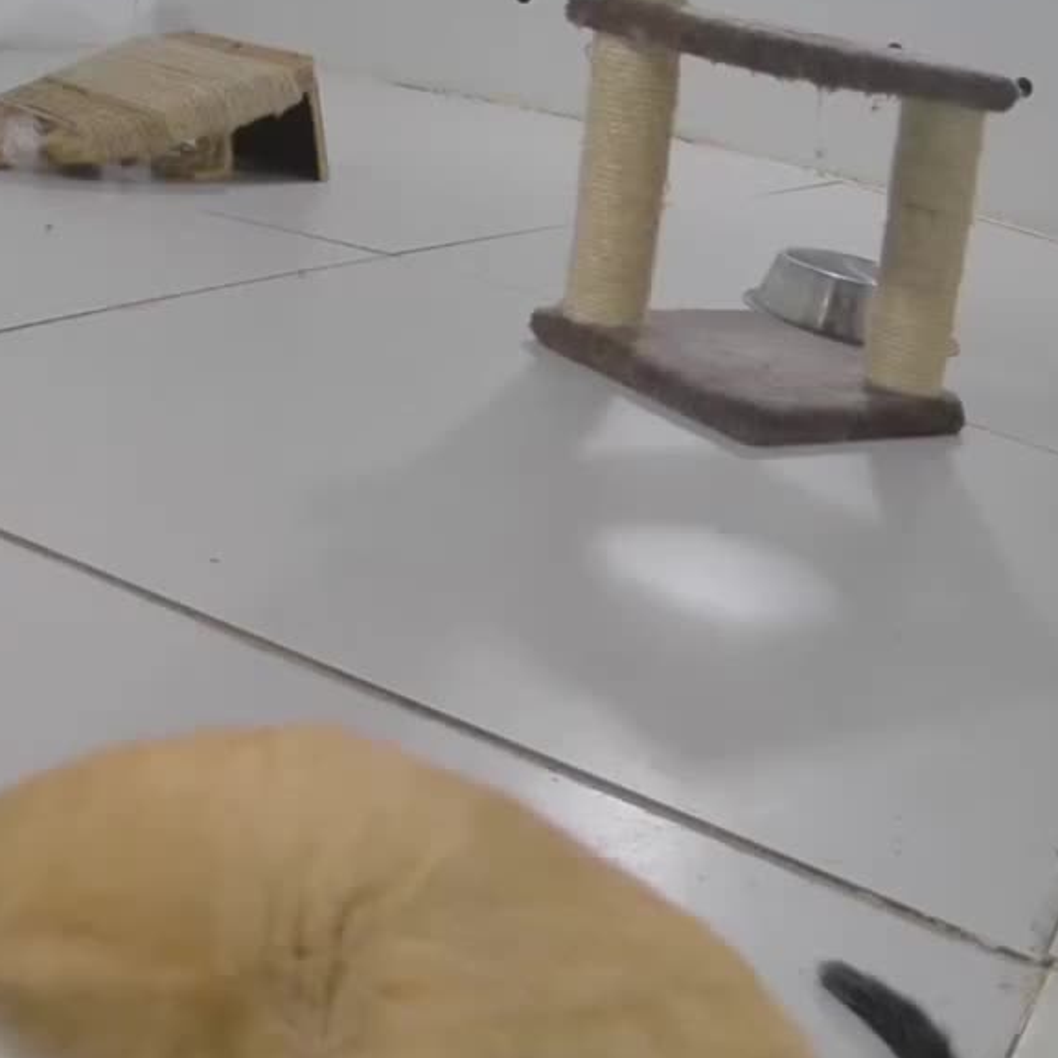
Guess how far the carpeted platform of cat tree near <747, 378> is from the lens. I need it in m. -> About 2.111m.
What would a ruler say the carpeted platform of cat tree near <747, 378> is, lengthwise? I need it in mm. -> About 420mm.
